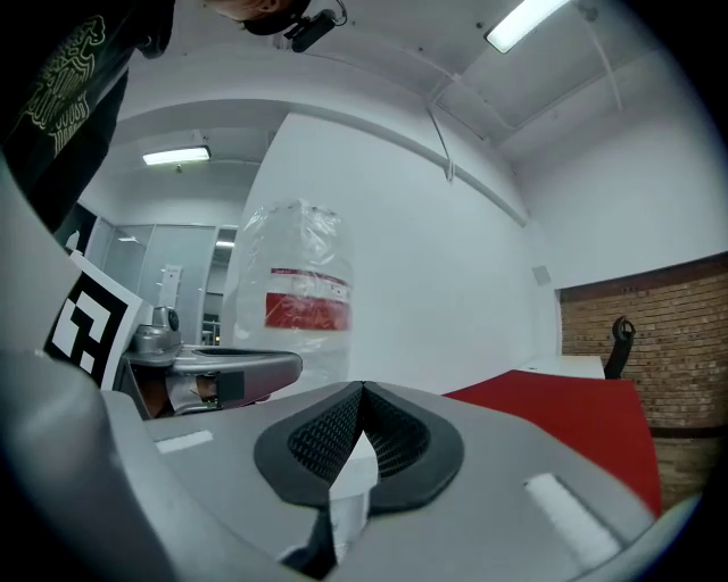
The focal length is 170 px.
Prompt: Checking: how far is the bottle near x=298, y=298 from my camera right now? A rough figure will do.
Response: roughly 0.26 metres

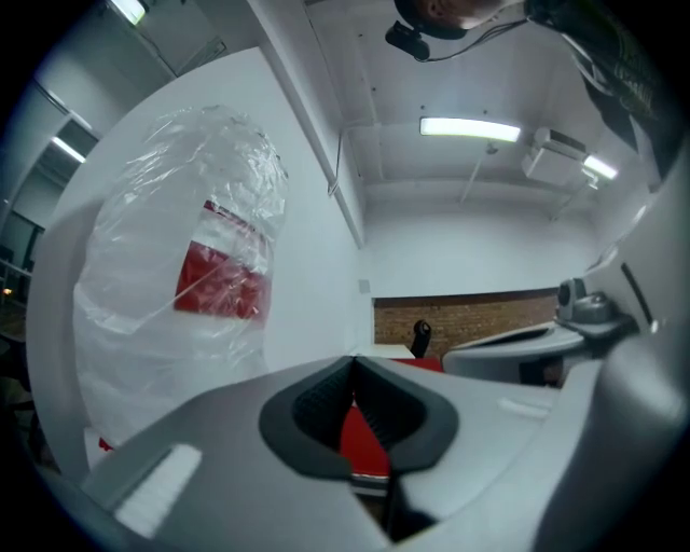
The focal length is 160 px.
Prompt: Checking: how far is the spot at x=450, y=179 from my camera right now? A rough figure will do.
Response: roughly 1.93 metres

